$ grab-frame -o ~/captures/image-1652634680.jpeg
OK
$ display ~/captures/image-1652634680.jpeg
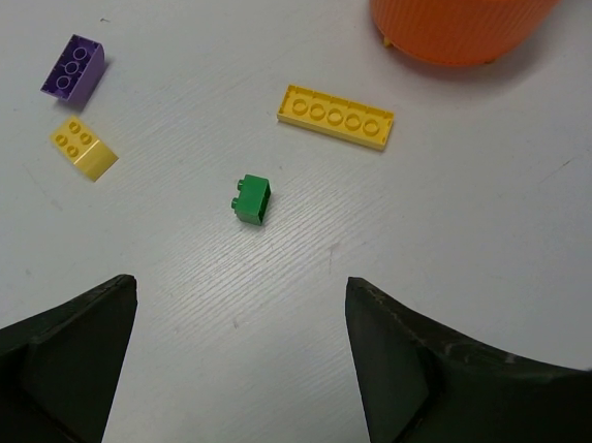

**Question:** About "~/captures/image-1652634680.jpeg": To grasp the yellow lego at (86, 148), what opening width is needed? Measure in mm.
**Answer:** 32

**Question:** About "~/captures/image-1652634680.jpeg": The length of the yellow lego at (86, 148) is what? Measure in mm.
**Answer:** 56

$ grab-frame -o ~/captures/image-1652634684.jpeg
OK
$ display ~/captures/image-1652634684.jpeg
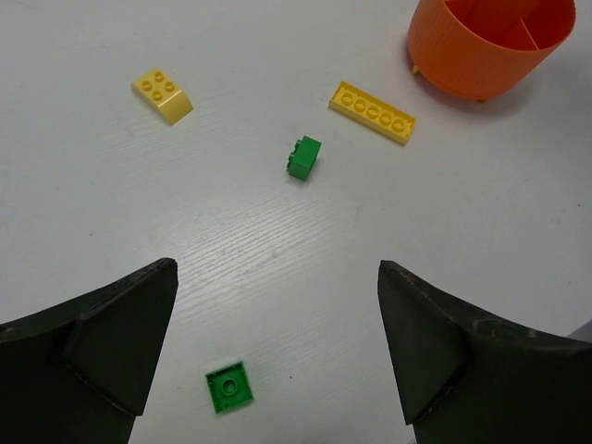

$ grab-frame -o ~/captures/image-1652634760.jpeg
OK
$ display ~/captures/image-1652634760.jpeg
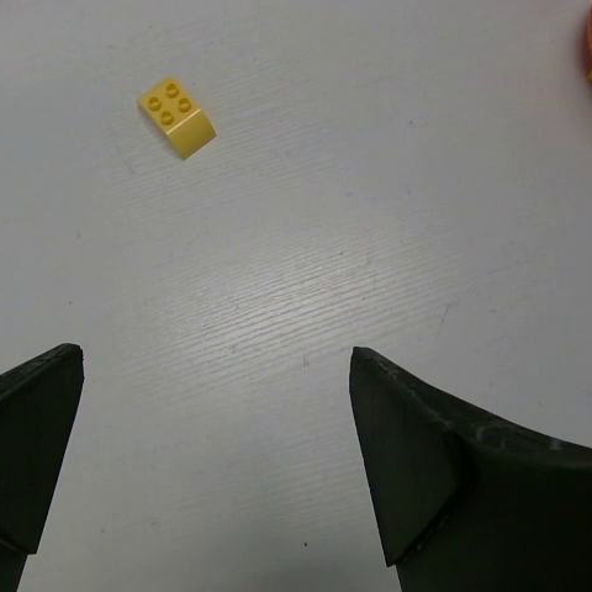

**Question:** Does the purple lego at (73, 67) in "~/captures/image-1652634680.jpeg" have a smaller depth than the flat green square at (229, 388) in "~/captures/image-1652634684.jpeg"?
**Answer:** nope

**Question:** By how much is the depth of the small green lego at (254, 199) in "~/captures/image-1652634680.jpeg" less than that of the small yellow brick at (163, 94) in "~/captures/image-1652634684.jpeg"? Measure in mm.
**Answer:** 52

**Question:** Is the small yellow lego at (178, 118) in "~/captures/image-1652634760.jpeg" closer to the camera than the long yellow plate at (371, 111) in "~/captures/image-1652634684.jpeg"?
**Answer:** yep

